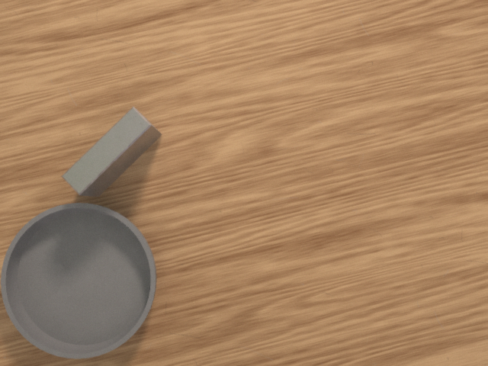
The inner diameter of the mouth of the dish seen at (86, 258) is 8.6 cm.
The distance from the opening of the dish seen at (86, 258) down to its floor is 1.2 cm.
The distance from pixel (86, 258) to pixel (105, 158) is 7.2 cm.
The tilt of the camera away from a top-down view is 3 degrees.
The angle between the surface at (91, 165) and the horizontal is 0 degrees.
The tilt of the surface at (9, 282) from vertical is 7 degrees.
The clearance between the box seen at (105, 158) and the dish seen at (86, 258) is 0.4 cm.
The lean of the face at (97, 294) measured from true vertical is 90 degrees.
